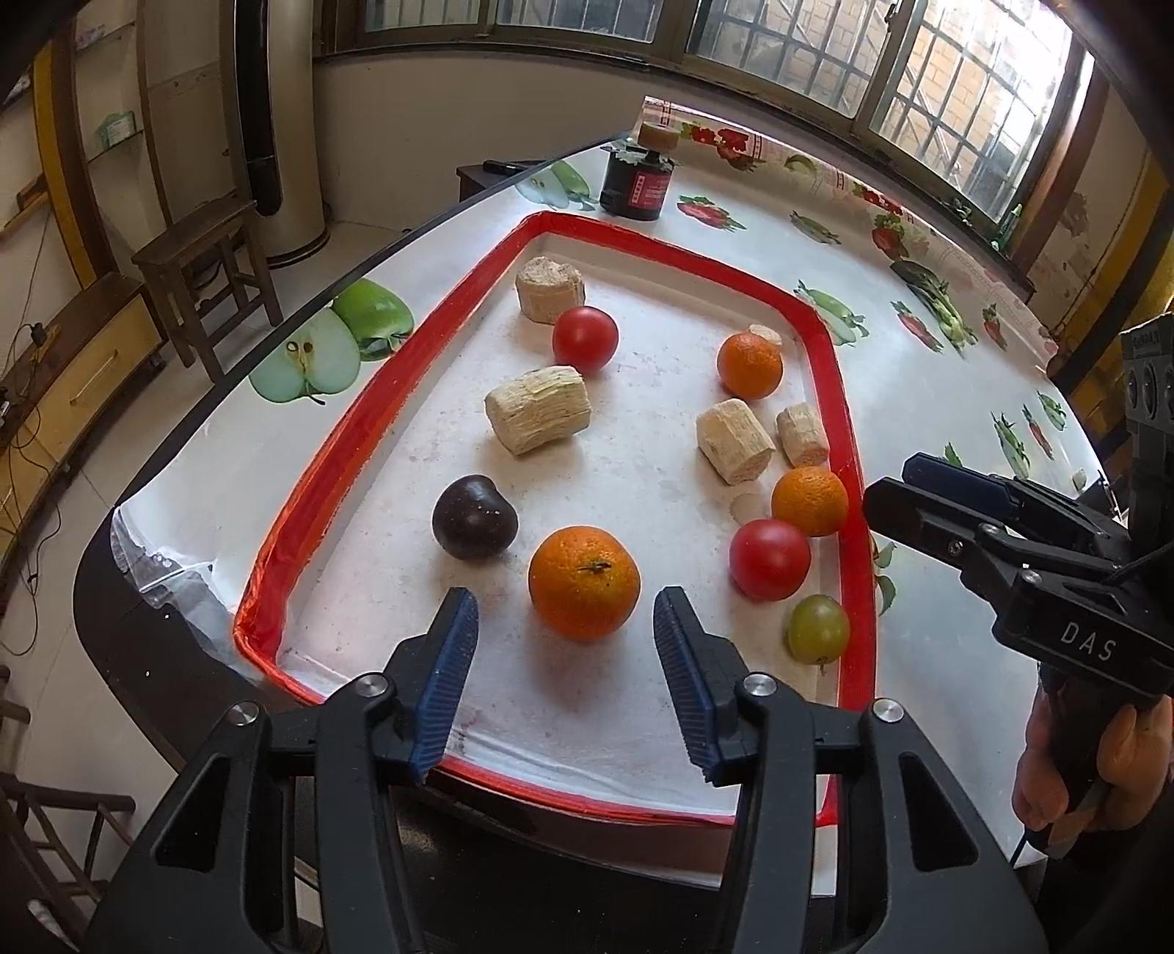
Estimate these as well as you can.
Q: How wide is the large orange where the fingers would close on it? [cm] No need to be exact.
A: 3 cm.
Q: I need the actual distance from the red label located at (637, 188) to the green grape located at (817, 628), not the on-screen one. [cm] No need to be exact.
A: 36 cm.
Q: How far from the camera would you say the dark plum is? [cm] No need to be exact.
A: 14 cm.
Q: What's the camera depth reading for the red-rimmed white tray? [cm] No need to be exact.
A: 13 cm.
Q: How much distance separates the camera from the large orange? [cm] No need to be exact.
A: 13 cm.
